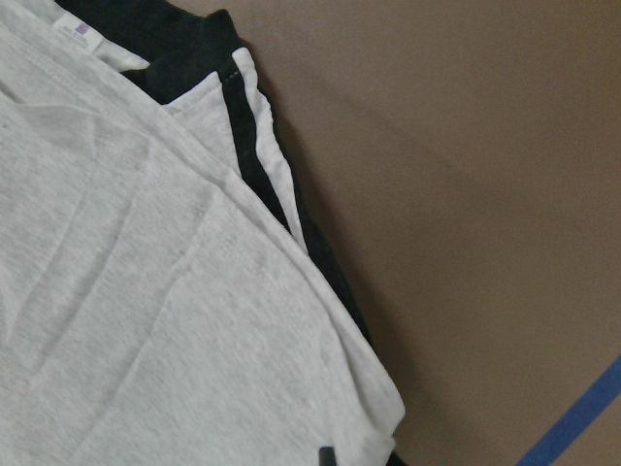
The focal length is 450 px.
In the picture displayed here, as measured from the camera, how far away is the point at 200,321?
0.694 feet

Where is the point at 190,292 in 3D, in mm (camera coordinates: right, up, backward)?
(-57, -29, -213)

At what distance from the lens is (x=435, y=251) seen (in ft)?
0.63

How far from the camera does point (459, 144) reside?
18.7 cm

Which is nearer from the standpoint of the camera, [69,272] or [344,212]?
[344,212]

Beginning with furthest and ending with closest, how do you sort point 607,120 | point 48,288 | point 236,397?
point 48,288 → point 236,397 → point 607,120

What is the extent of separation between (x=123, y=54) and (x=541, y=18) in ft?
0.61

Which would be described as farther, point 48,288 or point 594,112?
point 48,288

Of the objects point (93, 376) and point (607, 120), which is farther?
point (93, 376)

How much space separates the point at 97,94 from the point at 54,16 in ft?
0.15

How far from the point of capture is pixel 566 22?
6.94 inches

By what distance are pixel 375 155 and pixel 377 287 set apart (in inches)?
2.27

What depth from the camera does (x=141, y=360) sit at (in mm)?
221

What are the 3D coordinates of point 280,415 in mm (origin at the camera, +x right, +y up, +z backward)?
(-14, -81, -199)

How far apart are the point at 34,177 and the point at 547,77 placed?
24.5cm

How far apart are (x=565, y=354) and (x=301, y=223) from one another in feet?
0.40

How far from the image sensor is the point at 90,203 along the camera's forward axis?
223 millimetres

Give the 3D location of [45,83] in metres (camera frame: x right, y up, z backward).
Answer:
(-0.134, 0.074, -0.226)

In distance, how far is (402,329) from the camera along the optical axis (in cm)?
19.6

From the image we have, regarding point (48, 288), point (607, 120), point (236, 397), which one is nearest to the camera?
point (607, 120)

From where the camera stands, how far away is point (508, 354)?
187mm

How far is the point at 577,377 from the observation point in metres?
0.18

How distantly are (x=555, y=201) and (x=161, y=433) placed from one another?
208 mm
